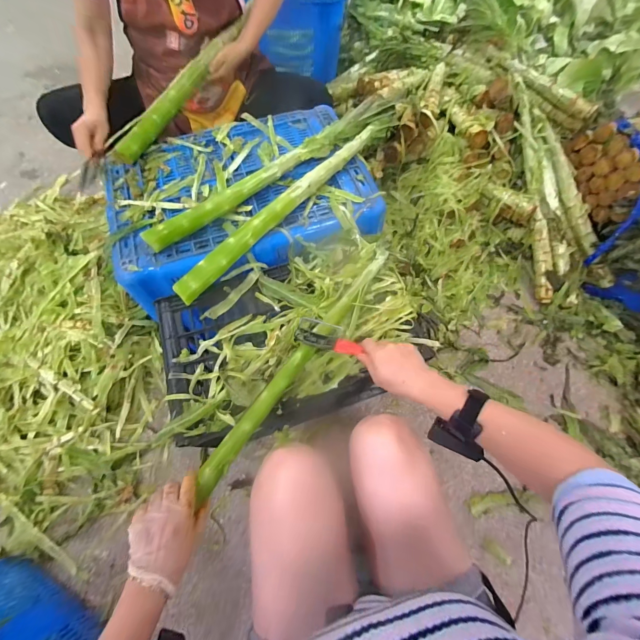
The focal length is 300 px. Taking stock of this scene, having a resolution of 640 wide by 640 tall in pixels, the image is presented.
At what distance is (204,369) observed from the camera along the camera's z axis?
1.814 ft

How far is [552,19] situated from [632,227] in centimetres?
112.6

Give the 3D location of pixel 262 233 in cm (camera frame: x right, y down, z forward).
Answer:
(-11.6, -17.3, 60.9)

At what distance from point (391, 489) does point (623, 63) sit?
2188 millimetres

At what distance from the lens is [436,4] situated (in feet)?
4.168

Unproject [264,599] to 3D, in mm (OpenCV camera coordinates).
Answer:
(-71, 356, 386)

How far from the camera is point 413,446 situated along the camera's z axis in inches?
17.01

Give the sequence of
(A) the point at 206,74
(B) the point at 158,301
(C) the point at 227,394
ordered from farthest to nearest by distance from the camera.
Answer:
(A) the point at 206,74 > (B) the point at 158,301 > (C) the point at 227,394

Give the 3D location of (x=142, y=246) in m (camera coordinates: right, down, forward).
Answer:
(-0.357, -0.147, 0.610)

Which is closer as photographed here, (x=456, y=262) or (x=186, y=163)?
(x=186, y=163)

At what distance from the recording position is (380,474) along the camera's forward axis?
0.428 metres

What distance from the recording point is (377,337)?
57.7 centimetres

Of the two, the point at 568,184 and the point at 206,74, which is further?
the point at 568,184

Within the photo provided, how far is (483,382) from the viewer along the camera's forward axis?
86.5cm

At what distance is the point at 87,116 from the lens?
0.731 meters

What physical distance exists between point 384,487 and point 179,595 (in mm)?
601

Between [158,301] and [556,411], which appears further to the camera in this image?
[556,411]

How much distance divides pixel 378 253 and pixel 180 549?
0.572m

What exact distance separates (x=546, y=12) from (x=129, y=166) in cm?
178.6

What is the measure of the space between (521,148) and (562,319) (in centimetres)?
53.4

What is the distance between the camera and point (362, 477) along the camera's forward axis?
43.7cm

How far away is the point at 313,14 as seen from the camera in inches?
43.49

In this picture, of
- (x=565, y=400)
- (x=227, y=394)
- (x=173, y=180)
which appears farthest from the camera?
(x=565, y=400)
